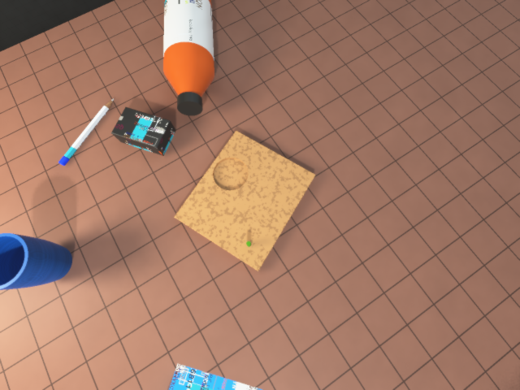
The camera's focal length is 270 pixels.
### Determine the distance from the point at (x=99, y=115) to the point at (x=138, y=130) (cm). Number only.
7

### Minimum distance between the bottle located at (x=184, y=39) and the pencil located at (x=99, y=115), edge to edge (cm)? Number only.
8

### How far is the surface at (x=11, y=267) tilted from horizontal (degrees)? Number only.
86

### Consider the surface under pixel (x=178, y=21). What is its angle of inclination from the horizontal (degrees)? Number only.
10

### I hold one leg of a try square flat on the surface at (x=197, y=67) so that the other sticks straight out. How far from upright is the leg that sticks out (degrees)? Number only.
44

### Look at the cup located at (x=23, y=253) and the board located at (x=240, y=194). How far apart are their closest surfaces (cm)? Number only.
12

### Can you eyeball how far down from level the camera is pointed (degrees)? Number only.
74

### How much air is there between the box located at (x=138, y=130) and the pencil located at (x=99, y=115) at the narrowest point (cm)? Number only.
4

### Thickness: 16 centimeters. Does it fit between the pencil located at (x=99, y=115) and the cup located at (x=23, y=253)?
no

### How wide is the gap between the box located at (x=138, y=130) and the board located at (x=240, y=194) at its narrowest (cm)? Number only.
6

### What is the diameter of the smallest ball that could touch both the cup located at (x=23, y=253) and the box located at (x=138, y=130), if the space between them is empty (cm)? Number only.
14

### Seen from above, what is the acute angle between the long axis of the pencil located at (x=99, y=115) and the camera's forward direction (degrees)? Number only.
30

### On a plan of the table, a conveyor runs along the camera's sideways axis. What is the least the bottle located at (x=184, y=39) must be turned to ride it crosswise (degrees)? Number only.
3

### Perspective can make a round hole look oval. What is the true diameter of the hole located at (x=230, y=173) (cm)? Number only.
4

